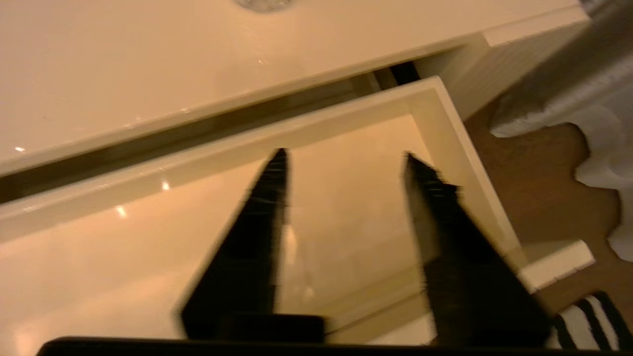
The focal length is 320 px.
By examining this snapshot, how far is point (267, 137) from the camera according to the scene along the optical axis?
31.4 centimetres

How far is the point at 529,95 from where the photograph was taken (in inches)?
27.79

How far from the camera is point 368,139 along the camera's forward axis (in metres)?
0.384

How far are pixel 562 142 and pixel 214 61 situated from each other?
91.2cm

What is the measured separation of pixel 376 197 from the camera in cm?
37.5

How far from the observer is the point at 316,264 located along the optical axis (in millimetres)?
352

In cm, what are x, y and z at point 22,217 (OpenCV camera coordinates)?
(-26.4, 3.4, 28.2)

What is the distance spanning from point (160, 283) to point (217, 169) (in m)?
0.130

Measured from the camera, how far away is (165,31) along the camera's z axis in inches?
9.66

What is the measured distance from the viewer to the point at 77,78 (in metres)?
0.229

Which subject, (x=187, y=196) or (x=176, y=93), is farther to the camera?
(x=187, y=196)

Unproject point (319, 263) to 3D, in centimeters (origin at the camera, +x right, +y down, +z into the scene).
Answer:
(0.1, 9.3, 35.2)

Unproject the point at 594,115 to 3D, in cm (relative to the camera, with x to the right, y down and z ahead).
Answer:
(69.0, -15.9, 78.8)

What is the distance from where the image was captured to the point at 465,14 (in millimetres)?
286

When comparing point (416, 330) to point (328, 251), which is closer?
point (416, 330)

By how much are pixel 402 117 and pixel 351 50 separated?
15.3 cm

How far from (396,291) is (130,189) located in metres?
0.287

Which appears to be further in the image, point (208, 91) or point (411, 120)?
point (411, 120)

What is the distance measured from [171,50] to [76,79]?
7.0 centimetres

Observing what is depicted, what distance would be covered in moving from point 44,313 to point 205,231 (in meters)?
0.166

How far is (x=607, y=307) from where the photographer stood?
27.31 inches
